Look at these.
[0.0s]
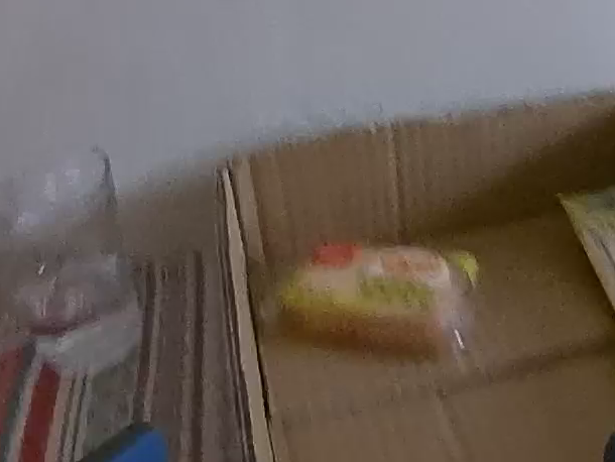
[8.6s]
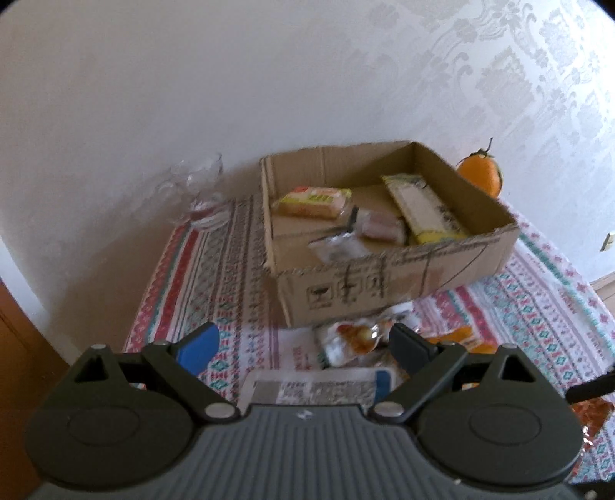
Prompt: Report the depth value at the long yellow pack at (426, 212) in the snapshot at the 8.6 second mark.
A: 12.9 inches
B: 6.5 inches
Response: A

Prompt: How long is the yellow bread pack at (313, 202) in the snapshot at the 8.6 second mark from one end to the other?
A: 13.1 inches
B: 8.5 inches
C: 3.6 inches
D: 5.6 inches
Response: C

